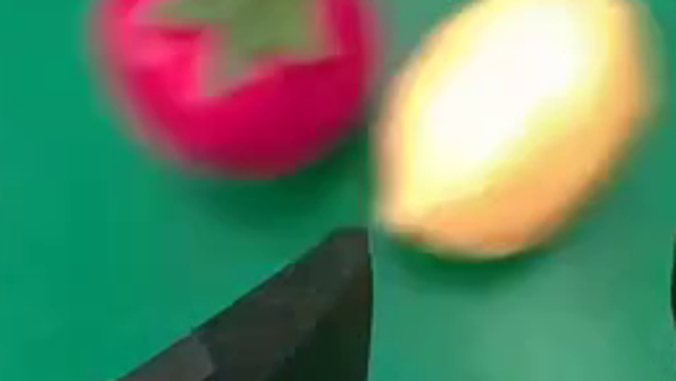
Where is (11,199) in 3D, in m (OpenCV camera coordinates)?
(-0.089, 0.002, 0.247)

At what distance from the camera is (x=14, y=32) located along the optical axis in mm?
264

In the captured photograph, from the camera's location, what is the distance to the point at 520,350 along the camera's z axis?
0.218 m

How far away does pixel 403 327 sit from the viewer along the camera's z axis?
0.224 meters

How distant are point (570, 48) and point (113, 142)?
0.133 m

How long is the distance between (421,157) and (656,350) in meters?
0.084

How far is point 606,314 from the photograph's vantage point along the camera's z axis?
218 millimetres

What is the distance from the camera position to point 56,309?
0.775ft

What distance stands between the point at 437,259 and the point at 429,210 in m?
0.040

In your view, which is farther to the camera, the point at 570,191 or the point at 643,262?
the point at 643,262

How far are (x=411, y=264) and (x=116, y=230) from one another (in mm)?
81

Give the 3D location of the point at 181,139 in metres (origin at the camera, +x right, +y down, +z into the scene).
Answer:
(-0.035, -0.012, 0.198)

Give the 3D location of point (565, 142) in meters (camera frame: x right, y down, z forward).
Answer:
(0.050, -0.011, 0.181)

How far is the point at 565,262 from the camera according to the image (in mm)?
223

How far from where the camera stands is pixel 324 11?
0.185 m

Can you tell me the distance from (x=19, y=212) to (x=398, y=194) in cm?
11.2

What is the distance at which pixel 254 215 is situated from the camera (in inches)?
9.36

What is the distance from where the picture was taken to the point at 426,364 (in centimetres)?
22.0

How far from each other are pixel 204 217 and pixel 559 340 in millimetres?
101
